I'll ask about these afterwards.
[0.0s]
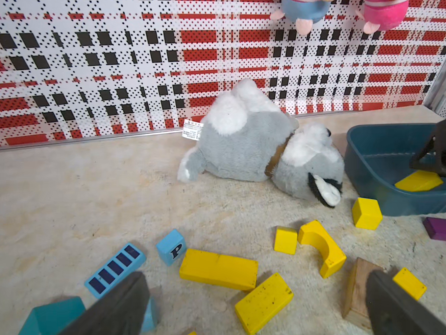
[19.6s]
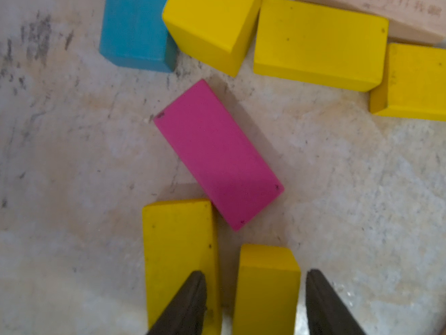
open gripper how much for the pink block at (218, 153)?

28 mm

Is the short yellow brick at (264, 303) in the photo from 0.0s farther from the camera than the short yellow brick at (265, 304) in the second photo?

yep

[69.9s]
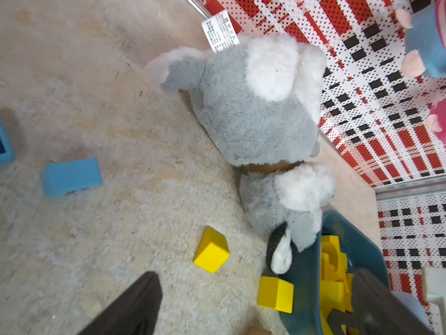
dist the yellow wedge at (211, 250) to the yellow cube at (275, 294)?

96 mm

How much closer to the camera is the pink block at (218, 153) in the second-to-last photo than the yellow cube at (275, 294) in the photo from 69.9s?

163 mm

